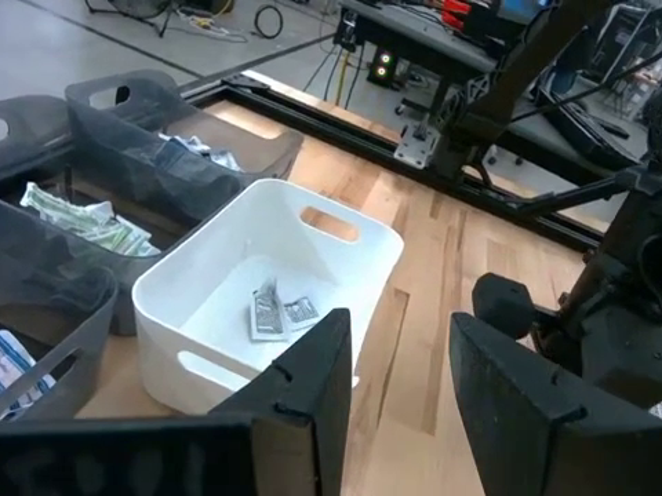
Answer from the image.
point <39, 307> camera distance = 31cm.
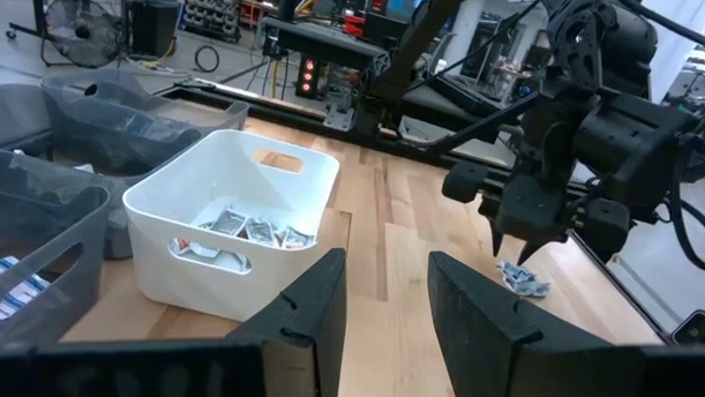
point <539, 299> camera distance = 47cm.
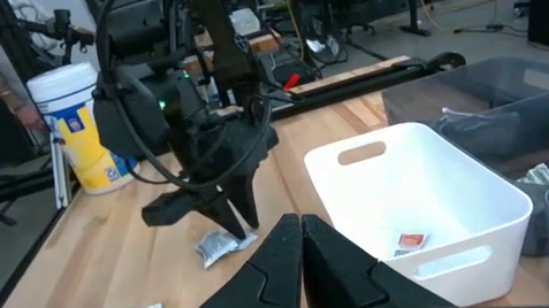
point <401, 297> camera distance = 6cm.
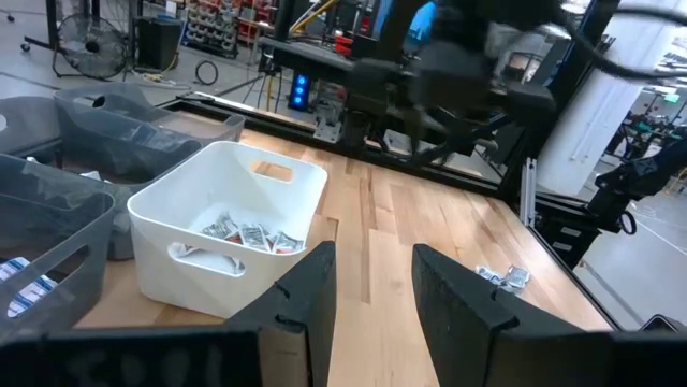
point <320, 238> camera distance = 48cm.
